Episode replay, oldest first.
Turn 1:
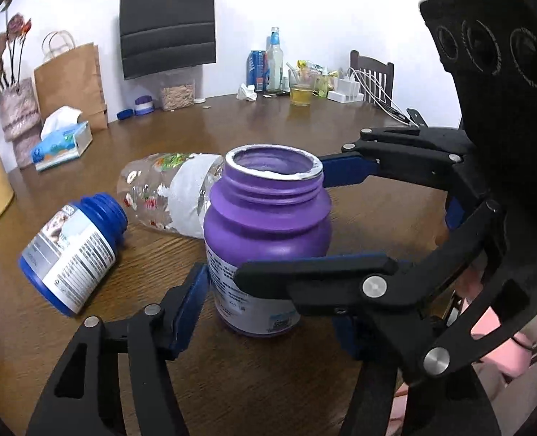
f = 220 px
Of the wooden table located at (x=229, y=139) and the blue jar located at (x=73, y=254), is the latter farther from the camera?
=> No.
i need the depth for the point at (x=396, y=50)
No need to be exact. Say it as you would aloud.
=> One thousand thirty millimetres.
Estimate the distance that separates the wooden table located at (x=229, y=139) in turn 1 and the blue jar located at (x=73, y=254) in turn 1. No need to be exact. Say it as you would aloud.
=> Three hundred ten millimetres.
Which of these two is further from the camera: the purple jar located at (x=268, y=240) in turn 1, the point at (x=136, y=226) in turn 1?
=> The point at (x=136, y=226) in turn 1.
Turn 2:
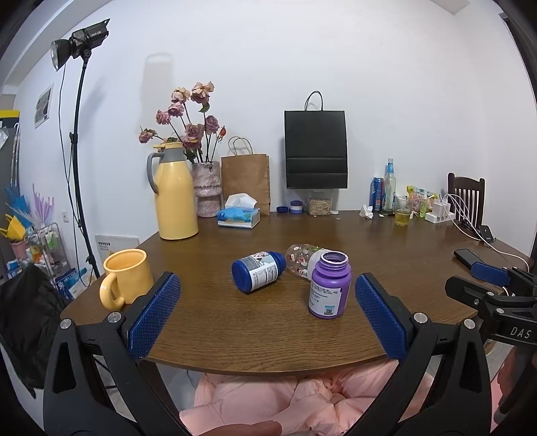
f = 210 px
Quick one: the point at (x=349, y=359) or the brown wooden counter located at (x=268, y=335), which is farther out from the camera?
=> The brown wooden counter located at (x=268, y=335).
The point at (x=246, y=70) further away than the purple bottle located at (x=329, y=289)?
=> Yes.
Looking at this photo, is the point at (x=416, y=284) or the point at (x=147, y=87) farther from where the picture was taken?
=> The point at (x=147, y=87).
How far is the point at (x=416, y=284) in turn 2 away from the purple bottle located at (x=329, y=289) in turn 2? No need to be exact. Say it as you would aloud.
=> Two hundred forty millimetres.
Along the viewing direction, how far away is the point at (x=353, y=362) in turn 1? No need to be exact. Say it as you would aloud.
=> One hundred fifteen millimetres.
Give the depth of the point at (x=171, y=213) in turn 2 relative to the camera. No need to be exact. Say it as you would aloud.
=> Five hundred ninety-one millimetres.
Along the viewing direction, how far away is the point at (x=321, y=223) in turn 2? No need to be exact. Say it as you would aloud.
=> Seven hundred sixty-one millimetres.
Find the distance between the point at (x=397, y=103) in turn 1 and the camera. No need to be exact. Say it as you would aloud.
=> One thousand two hundred sixty-six millimetres.
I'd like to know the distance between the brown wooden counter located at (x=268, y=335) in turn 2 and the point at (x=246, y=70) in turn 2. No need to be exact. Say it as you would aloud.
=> Nine hundred ninety-nine millimetres.
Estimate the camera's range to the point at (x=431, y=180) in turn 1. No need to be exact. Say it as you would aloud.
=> Ninety-four millimetres.
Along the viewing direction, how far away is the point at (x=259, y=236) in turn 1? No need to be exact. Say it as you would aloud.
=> Eighty-two millimetres.
